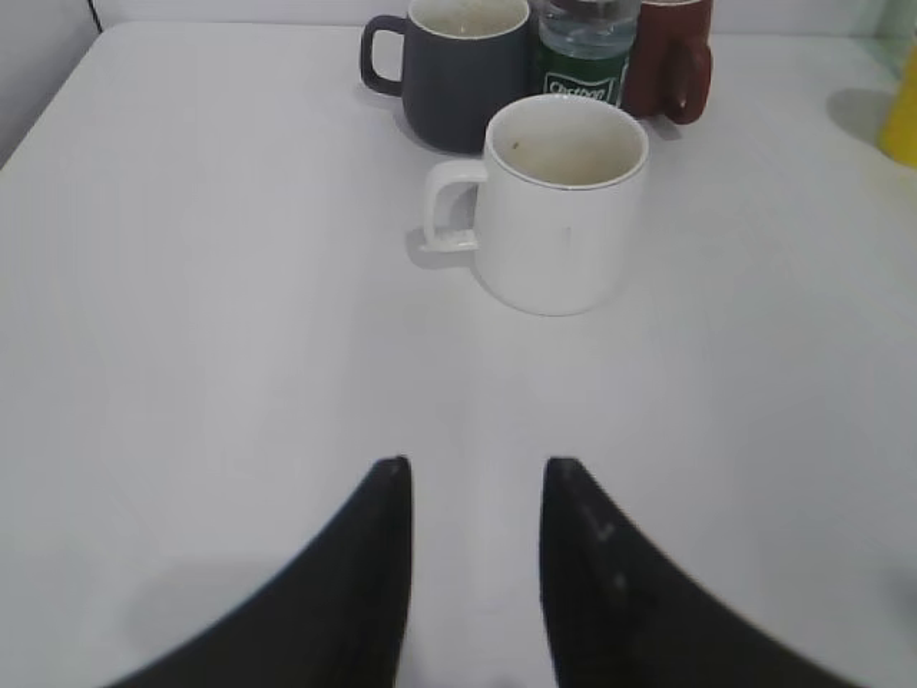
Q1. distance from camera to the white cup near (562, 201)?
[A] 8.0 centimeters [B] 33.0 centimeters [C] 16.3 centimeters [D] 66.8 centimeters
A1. [B]

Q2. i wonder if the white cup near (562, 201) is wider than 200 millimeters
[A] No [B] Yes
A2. [A]

